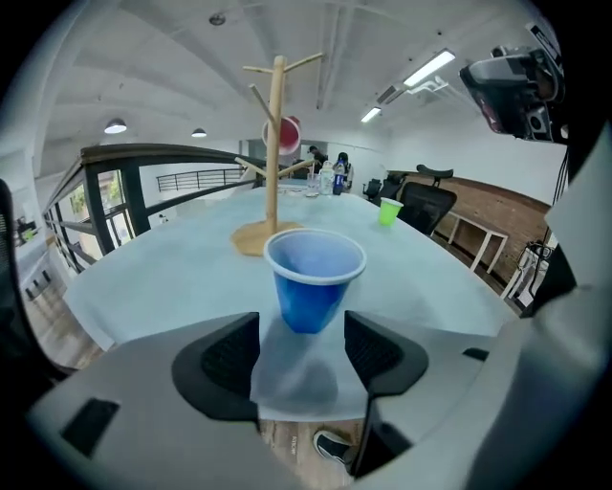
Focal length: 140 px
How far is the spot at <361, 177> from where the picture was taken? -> 5.34 m
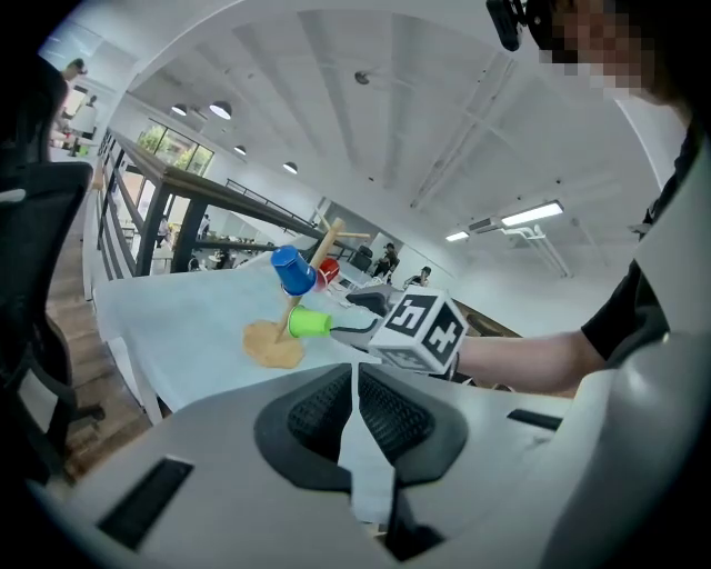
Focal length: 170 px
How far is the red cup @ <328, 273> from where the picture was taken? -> 0.39 m
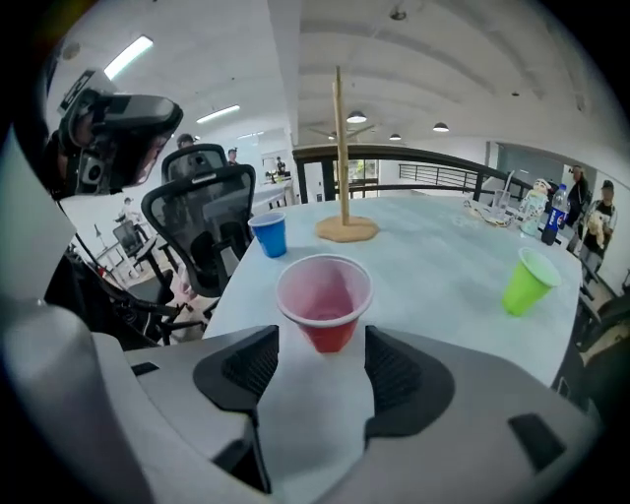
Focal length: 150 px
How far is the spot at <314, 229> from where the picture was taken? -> 0.40 m
